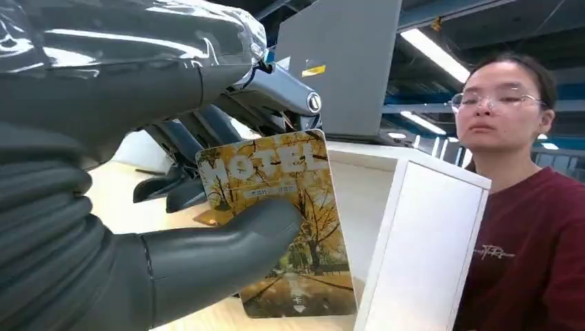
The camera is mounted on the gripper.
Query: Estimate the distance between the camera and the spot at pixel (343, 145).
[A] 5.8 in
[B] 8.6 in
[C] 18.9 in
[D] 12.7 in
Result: C
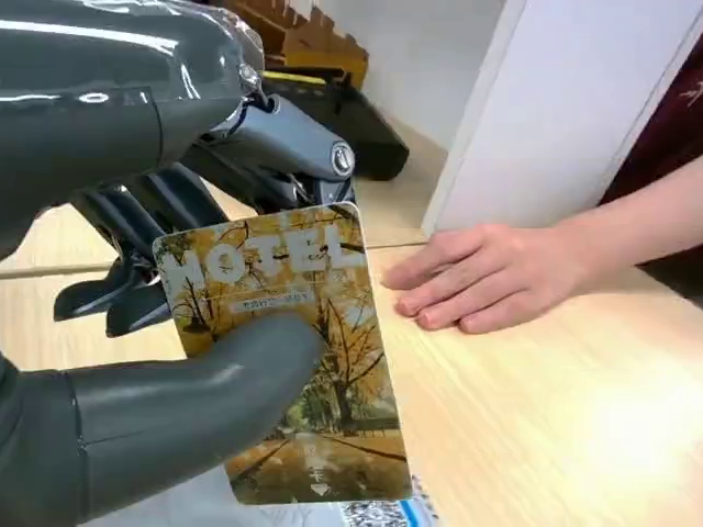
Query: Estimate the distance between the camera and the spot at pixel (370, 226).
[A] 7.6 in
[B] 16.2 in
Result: B
